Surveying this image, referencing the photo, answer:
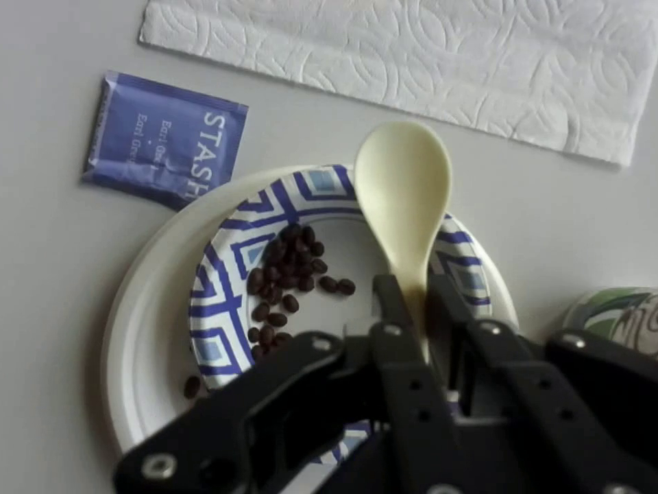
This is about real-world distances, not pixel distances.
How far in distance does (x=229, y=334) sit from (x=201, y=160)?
0.094 m

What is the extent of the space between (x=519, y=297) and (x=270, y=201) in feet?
0.500

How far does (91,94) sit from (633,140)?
0.983 ft

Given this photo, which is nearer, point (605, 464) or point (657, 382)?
point (605, 464)

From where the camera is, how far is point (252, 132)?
27.3cm

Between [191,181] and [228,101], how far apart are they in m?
0.048

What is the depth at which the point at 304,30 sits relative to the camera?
27.0cm

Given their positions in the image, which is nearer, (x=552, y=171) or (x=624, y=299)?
(x=624, y=299)

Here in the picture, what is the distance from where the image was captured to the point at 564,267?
0.287 m

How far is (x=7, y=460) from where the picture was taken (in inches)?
11.02

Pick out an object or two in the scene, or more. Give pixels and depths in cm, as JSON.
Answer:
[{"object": "white spoon", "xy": [406, 181], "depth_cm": 18.4}, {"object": "bowl", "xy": [212, 350], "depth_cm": 24.9}, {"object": "purple tea packet", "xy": [166, 140], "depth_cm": 26.9}]

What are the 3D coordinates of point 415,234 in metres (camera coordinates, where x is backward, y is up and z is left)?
(-0.178, 0.004, -0.030)

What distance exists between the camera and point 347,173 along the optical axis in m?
0.237

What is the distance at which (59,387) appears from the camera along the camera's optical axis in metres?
0.279

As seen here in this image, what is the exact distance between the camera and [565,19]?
0.910 feet

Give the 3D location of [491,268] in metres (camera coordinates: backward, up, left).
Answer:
(-0.266, -0.011, -0.086)

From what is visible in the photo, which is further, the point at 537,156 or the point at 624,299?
the point at 537,156

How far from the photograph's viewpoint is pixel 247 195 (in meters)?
0.263
